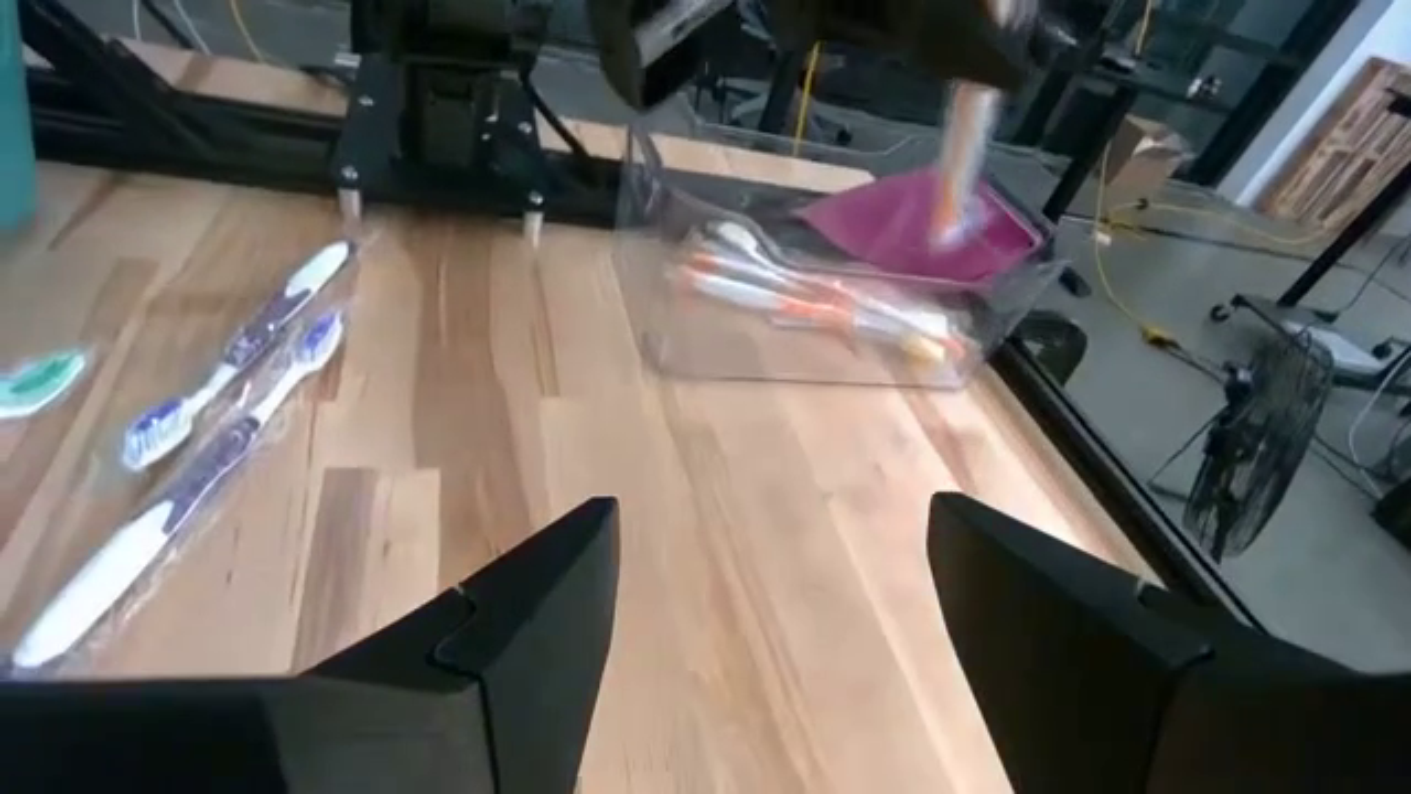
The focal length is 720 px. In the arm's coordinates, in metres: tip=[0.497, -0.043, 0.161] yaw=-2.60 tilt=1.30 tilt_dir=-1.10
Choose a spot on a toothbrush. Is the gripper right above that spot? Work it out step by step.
Toothbrush: at (159, 431)
Going straight down, the gripper lands: below the picture
Error right in the picture ≈ -0.193 m
Error up in the picture ≈ 0.128 m
Picture right, in the arm's axes = (cos(yaw), sin(yaw)) = (cos(-2.60), sin(-2.60)) = (-0.857, -0.516)
Picture up, in the arm's axes = (-sin(yaw), cos(yaw)) = (0.516, -0.857)
Move = error right × picture right + error up × picture up = -0.193 × (-0.857, -0.516) + 0.128 × (0.516, -0.857) = (0.231, -0.010) m
Goal = tip + move = (0.497, -0.043) + (0.231, -0.010) = (0.728, -0.053) m
Distance to move = √(0.231² + (-0.010)²) = 0.231 m
Lined up (within 0.02 m)? 0.231 ≥ 0.02, so no
